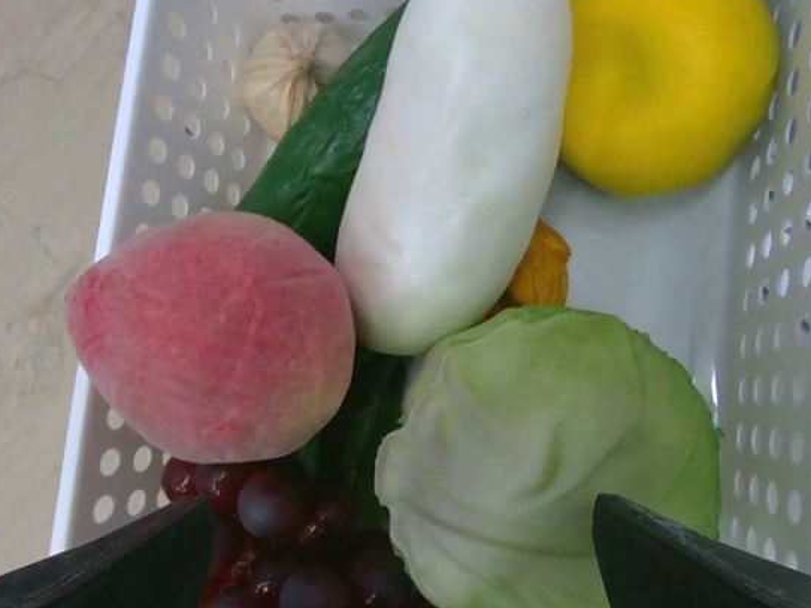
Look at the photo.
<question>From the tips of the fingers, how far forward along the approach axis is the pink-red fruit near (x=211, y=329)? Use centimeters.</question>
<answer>3.2 cm or so.</answer>
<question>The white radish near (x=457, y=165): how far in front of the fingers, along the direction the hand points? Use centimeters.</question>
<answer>7.5 cm from the fingertips.</answer>
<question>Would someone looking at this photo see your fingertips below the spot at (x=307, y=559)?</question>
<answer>No.</answer>
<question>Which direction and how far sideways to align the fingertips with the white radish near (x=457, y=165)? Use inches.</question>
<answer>Maybe 0.6 in right.</answer>
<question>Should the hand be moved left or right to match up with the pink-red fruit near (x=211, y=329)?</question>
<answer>Left, judging by the image.</answer>
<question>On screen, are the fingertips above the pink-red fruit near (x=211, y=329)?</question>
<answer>No.</answer>
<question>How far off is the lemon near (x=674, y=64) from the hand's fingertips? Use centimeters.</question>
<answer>The lemon near (x=674, y=64) is 14.1 cm away.</answer>
